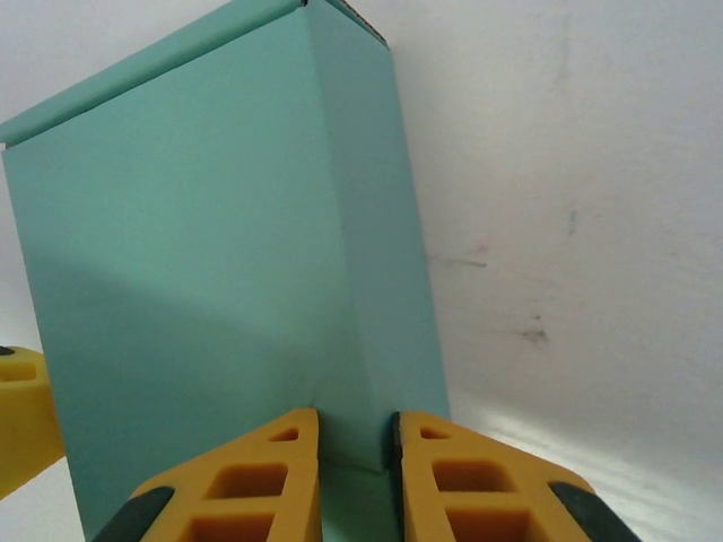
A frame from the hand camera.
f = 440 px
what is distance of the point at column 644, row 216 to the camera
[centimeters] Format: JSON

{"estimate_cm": 9.1}

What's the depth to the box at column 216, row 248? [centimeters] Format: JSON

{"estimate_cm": 9.2}

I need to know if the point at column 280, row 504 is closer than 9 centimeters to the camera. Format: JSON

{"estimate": true}

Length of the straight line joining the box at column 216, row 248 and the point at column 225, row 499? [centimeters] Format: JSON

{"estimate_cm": 4.9}

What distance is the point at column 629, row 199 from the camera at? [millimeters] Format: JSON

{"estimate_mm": 91}

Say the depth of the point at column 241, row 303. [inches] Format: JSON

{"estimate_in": 3.6}

